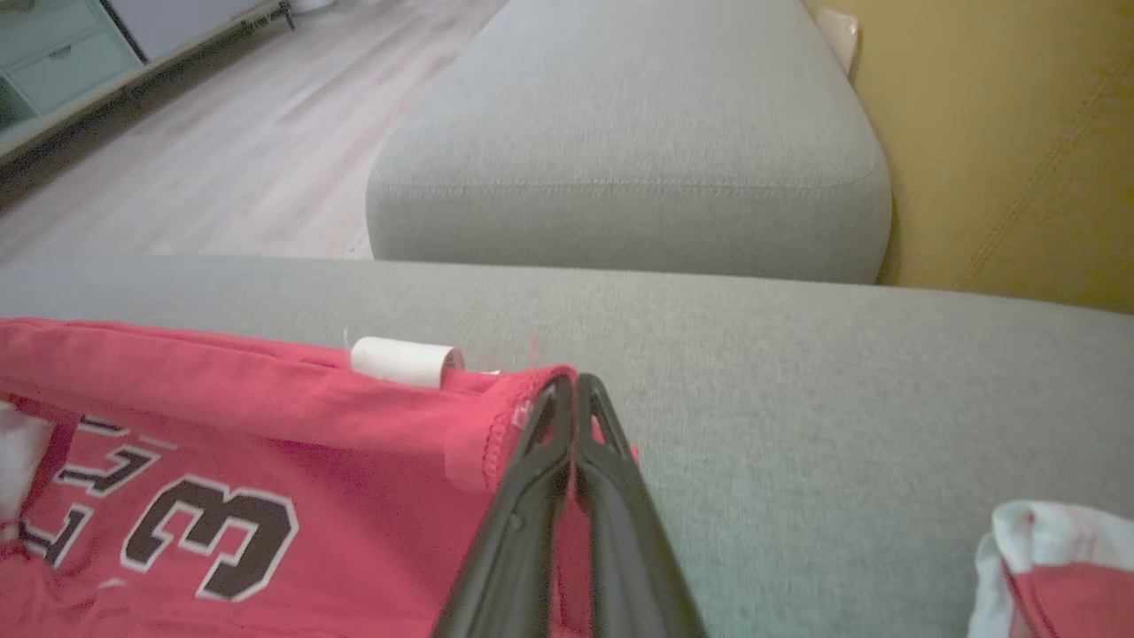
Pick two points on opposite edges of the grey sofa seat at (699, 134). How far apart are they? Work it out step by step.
Real size ~ 49.6 cm
Edge pixels: (405, 120), (877, 143)
Size in pixels = sqrt((877 - 405)**2 + (143 - 120)**2) = 473 px
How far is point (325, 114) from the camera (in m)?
1.47
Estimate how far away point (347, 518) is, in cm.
17.3
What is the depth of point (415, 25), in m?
2.07
